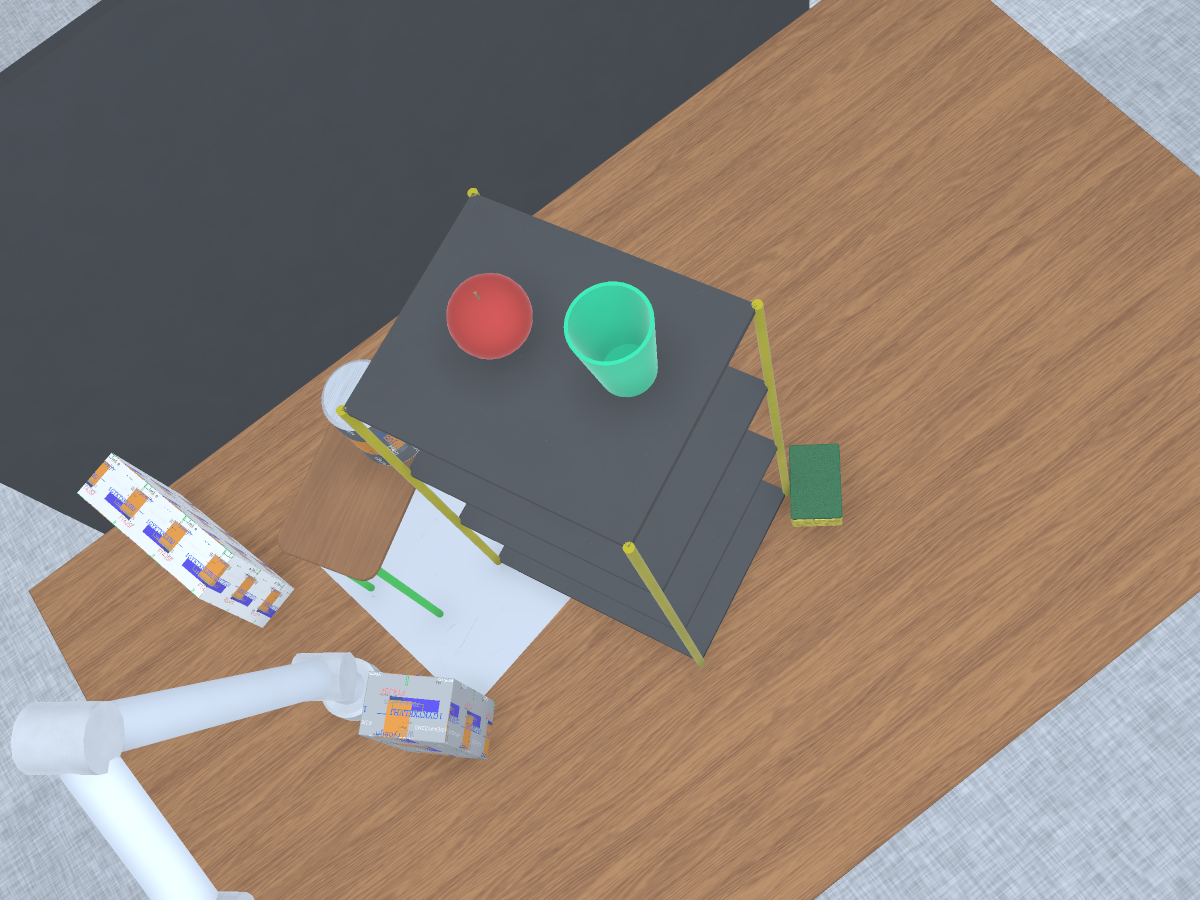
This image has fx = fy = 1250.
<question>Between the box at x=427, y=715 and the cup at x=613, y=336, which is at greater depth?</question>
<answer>The box</answer>
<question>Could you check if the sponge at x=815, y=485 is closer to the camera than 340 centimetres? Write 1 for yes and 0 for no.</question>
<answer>1</answer>
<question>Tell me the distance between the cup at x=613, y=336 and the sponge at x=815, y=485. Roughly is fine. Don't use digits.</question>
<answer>Fifty centimetres</answer>
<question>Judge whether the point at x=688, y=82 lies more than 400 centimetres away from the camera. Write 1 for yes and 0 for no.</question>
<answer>0</answer>
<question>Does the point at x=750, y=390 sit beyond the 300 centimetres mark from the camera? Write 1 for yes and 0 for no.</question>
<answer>0</answer>
